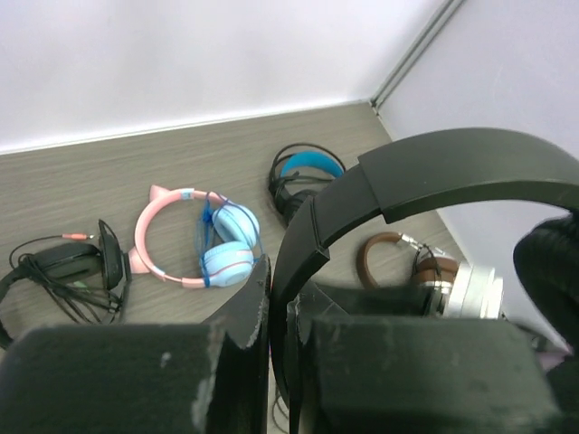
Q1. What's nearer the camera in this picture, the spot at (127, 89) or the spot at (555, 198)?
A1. The spot at (555, 198), by the look of it.

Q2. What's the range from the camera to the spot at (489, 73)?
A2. Around 29.6 inches.

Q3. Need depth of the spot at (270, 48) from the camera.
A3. I'd estimate 26.5 inches.

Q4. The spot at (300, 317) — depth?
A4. 3.3 inches or so.

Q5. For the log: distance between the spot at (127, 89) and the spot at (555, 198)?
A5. Straight line: 26.3 inches.

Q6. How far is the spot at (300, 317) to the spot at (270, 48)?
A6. Approximately 27.0 inches.

